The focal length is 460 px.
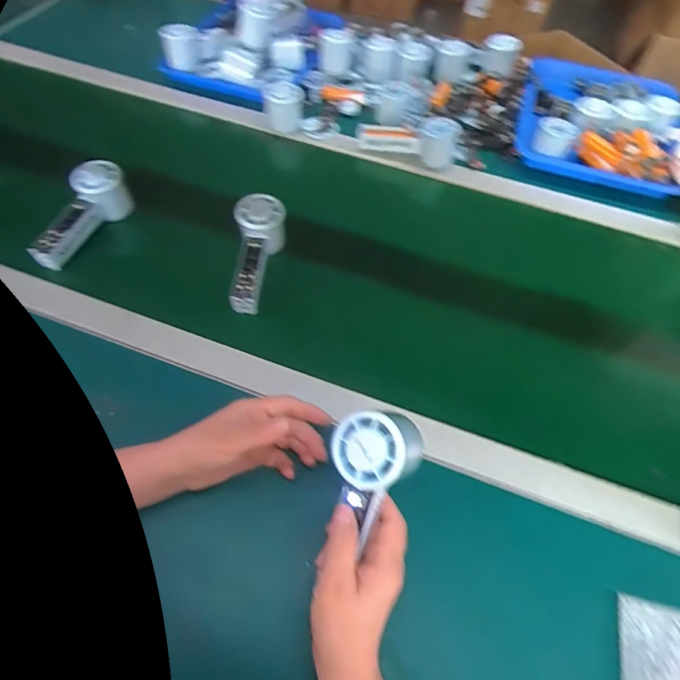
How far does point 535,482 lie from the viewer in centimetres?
45.3

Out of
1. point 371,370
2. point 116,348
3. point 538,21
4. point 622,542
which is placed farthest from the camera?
point 538,21

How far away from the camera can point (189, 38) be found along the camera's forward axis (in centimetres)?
76.5

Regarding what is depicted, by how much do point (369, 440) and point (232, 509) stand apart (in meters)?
0.174

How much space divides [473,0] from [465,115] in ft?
5.924

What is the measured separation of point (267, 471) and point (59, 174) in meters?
0.597

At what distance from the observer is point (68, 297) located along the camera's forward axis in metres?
0.539

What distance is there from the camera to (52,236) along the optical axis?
1.796 feet

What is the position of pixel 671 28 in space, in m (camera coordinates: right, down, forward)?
(1.516, -1.423, 2.092)

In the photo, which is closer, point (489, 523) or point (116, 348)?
point (489, 523)

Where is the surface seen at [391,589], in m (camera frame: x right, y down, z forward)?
(0.037, 0.180, 0.331)

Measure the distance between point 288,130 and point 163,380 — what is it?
1.556 ft

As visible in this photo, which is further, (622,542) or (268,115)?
(268,115)

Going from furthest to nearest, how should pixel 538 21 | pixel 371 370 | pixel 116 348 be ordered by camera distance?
pixel 538 21 > pixel 371 370 > pixel 116 348

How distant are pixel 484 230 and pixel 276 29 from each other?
0.517m

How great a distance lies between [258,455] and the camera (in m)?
0.436

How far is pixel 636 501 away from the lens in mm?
446

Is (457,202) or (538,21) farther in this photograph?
(538,21)

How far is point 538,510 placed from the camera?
437 mm

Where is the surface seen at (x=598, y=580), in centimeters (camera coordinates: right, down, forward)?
(22.7, 21.1, 40.2)

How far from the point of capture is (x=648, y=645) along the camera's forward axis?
0.363 metres

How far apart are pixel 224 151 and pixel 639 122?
26.89 inches

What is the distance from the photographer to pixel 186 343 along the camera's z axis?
515 mm
